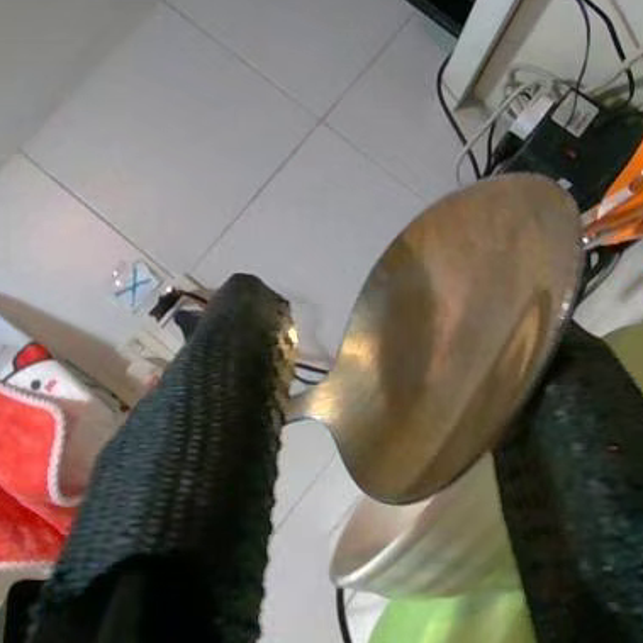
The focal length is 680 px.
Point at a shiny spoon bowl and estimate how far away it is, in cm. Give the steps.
Pixel: (465, 304)
Edges: (358, 484), (544, 178)
Size in the image = √((544 - 358)² + (484 - 178)²) = 358 px
Real size ≈ 5.2 cm
Depth = focal length · real size / size in the image = 680 · 5.2 / 358 = 9.9 cm
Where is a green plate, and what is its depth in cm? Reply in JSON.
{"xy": [480, 631], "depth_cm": 29.6}
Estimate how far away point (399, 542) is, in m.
0.24
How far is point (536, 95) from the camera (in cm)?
70.3
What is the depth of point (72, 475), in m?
0.78
